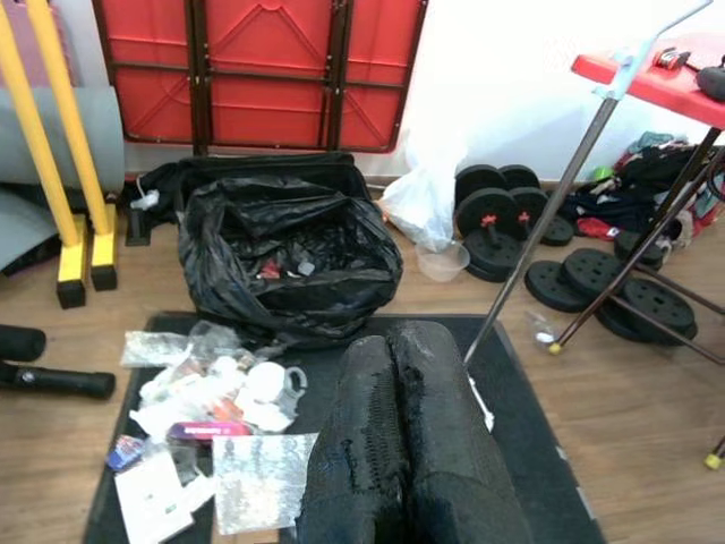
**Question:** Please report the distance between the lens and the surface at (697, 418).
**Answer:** 1.171 m

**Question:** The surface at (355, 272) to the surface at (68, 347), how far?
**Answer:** 0.660 m

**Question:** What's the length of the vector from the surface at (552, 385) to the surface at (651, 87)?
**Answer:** 0.719 m

